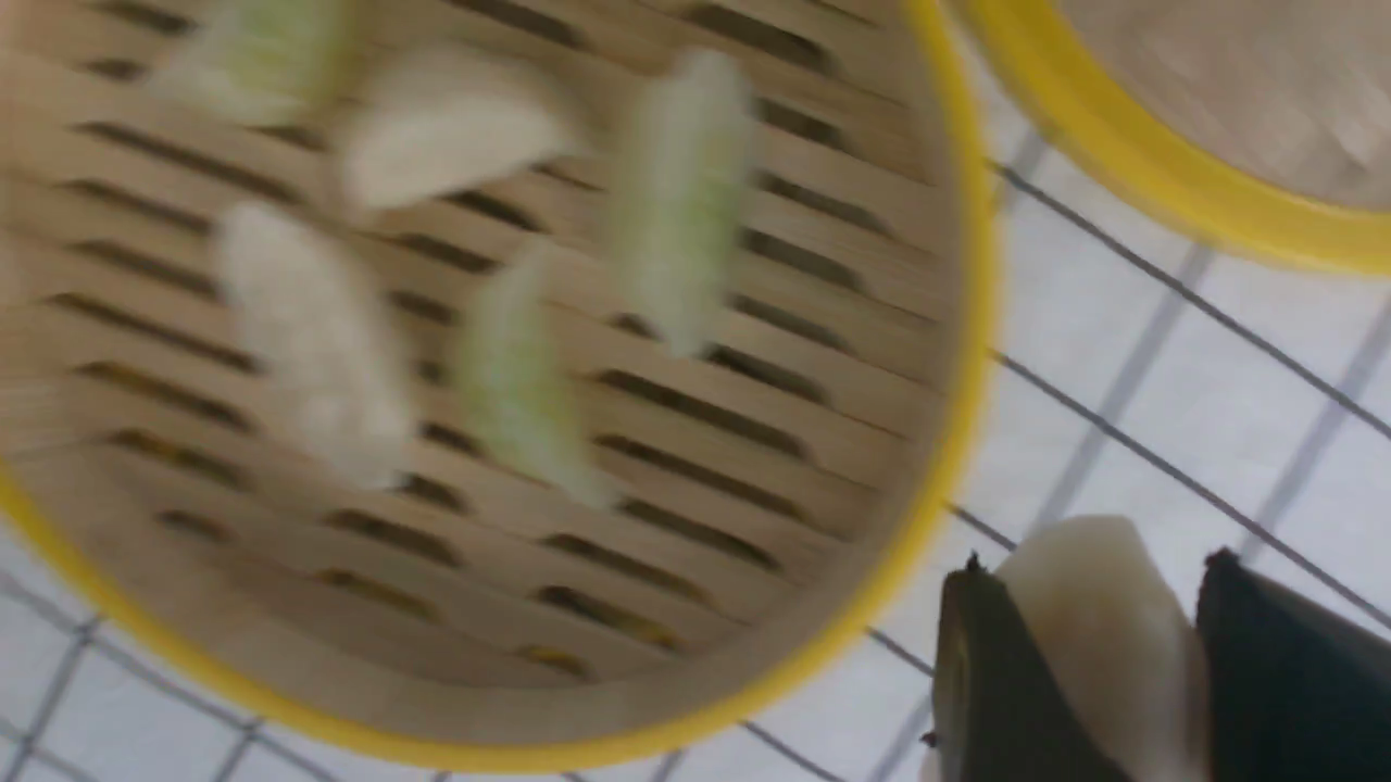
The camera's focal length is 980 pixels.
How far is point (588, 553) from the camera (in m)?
0.239
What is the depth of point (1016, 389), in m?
0.261
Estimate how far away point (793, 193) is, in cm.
23.0
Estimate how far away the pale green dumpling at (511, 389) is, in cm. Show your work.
Real span ≈ 2.6 cm
Edges: (463, 402), (565, 375)
Span in the image = √((565 − 463)² + (402 − 375)²) = 106 px
Distance from the camera = focal length × real span ÷ span in the image = 980 × 2.6 ÷ 106 = 24.0 cm
